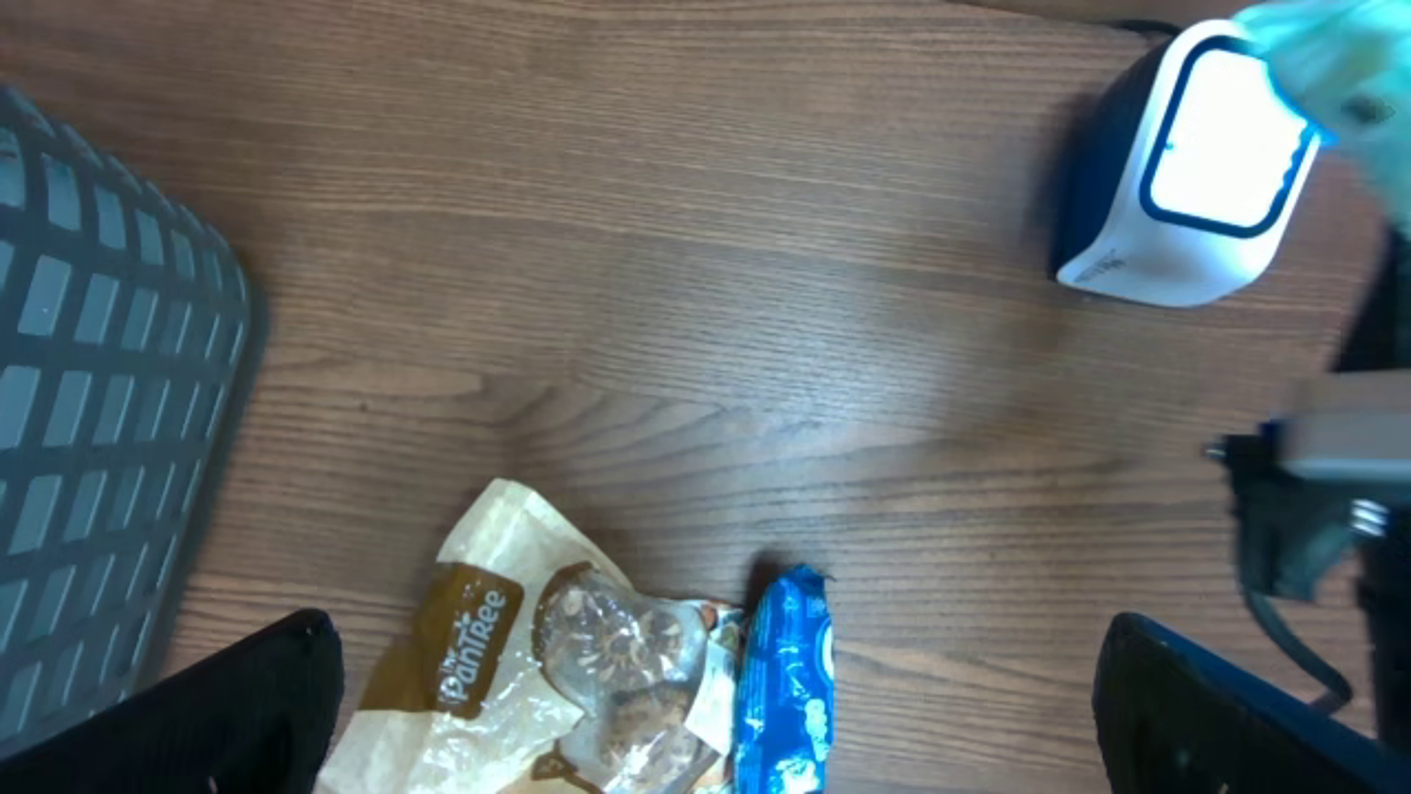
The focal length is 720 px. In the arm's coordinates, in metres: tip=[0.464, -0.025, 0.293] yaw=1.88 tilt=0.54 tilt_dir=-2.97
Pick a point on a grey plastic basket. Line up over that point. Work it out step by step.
Grey plastic basket: at (128, 298)
Spot straight below the gripper: (660, 502)
Error right in the picture ≈ -0.205 m
Error up in the picture ≈ 0.081 m
Picture right, in the arm's axes = (cos(yaw), sin(yaw)) = (cos(1.88), sin(1.88)) = (-0.304, 0.953)
Picture up, in the arm's axes = (-sin(yaw), cos(yaw)) = (-0.953, -0.304)
Move = error right × picture right + error up × picture up = -0.205 × (-0.304, 0.953) + 0.081 × (-0.953, -0.304) = (-0.015, -0.220) m
Target = tip + move = (0.464, -0.025) + (-0.015, -0.220) = (0.449, -0.245) m
Distance to move = √((-0.015)² + (-0.220)²) = 0.221 m
Lined up before moving (within 0.02 m)? 0.221 ≥ 0.02, so no
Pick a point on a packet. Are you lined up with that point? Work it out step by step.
Packet: at (552, 691)
Spot straight below the gripper: (660, 502)
Error right in the picture ≈ -0.052 m
Error up in the picture ≈ -0.090 m
Picture right, in the arm's axes = (cos(yaw), sin(yaw)) = (cos(1.88), sin(1.88)) = (-0.304, 0.953)
Picture up, in the arm's axes = (-sin(yaw), cos(yaw)) = (-0.953, -0.304)
Move = error right × picture right + error up × picture up = -0.052 × (-0.304, 0.953) + (-0.090) × (-0.953, -0.304) = (0.102, -0.022) m
Target = tip + move = (0.464, -0.025) + (0.102, -0.022) = (0.566, -0.047) m
Distance to move = √(0.102² + (-0.022)²) = 0.104 m
Lined up (within 0.02 m)? 0.104 ≥ 0.02, so no
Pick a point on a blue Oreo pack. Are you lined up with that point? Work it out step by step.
Blue Oreo pack: at (785, 676)
Spot straight below the gripper: (660, 502)
Error right in the picture ≈ 0.062 m
Error up in the picture ≈ -0.082 m
Picture right, in the arm's axes = (cos(yaw), sin(yaw)) = (cos(1.88), sin(1.88)) = (-0.304, 0.953)
Picture up, in the arm's axes = (-sin(yaw), cos(yaw)) = (-0.953, -0.304)
Move = error right × picture right + error up × picture up = 0.062 × (-0.304, 0.953) + (-0.082) × (-0.953, -0.304) = (0.059, 0.084) m
Target = tip + move = (0.464, -0.025) + (0.059, 0.084) = (0.523, 0.059) m
Distance to move = √(0.059² + 0.084²) = 0.103 m
Lined up (within 0.02 m)? 0.103 ≥ 0.02, so no
